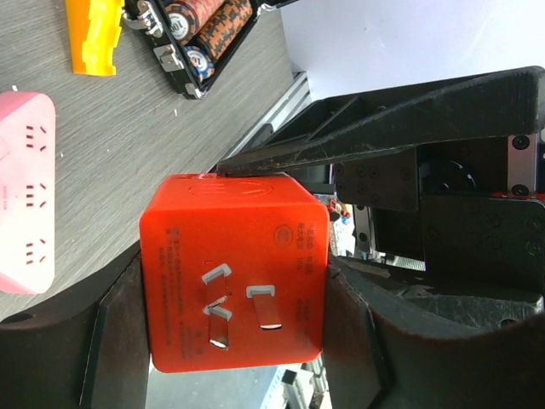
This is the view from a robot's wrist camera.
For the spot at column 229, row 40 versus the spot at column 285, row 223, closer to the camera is the spot at column 285, row 223.
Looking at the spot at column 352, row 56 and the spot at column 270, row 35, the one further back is the spot at column 352, row 56.
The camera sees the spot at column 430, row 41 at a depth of 674 millimeters.
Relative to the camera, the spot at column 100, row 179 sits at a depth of 348 millimeters.
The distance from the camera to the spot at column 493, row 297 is 152 millimeters.
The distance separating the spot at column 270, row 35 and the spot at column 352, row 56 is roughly 191 millimeters.
